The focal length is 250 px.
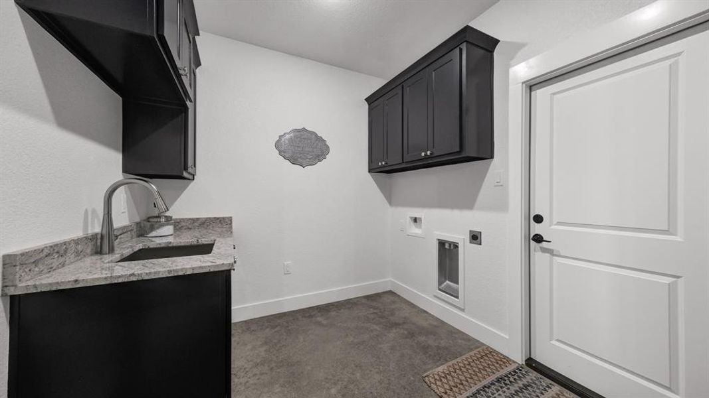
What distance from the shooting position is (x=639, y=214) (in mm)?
1325

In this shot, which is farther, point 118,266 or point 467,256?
point 467,256

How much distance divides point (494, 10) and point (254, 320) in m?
3.37

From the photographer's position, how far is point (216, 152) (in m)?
2.34

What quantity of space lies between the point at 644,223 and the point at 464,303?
50.9 inches

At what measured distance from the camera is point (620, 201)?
138 cm

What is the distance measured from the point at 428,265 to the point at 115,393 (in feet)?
7.71

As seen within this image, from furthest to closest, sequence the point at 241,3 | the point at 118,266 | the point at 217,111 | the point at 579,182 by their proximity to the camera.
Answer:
the point at 217,111 → the point at 241,3 → the point at 579,182 → the point at 118,266

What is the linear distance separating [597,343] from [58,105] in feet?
9.95

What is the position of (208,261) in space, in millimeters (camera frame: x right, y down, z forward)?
(-629, 271, 1080)

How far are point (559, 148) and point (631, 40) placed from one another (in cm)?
60

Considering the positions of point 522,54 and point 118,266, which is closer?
point 118,266

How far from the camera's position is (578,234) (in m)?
1.55

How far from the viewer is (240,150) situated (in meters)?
2.44

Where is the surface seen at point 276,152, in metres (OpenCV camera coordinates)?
(-0.81, -0.48, 2.58)

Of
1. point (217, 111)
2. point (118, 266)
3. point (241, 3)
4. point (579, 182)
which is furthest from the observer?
point (217, 111)

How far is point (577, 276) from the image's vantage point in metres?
1.56

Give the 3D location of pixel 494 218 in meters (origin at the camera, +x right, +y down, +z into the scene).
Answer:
(1.08, 0.15, 1.94)

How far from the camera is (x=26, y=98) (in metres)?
0.92

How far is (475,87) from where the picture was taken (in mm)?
1867

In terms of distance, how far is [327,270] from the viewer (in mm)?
2816

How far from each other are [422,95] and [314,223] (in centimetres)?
168

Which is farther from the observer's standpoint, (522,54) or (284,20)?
(284,20)
